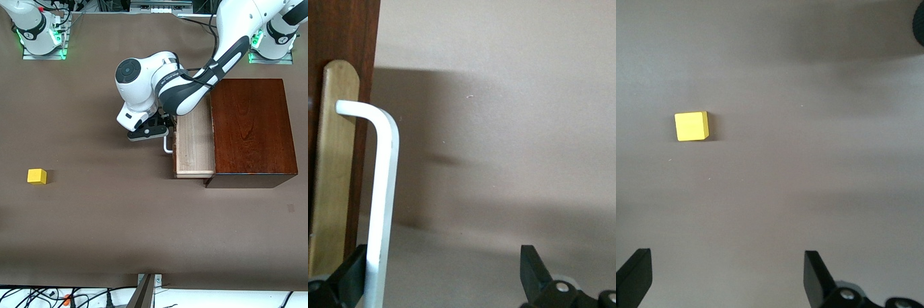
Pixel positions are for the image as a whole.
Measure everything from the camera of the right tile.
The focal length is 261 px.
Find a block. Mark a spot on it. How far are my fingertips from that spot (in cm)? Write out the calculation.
Where the fingertips would meet: at (730, 257), depth ~ 16.4 cm
Block: at (693, 126), depth ~ 46.3 cm
Ahead = object depth - fingertip depth = 46.3 - 16.4 = 29.9 cm
Right of the fingertips ~ -8.6 cm
Down from the fingertips ~ -12.3 cm
Straight-line distance = sqrt(ahead**2 + right**2 + down**2) = sqrt(29.9**2 + (-8.6)**2 + (-12.3)**2) = 33.5 cm
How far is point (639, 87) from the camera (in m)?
0.50
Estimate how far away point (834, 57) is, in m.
0.47
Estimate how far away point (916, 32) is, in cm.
43.5
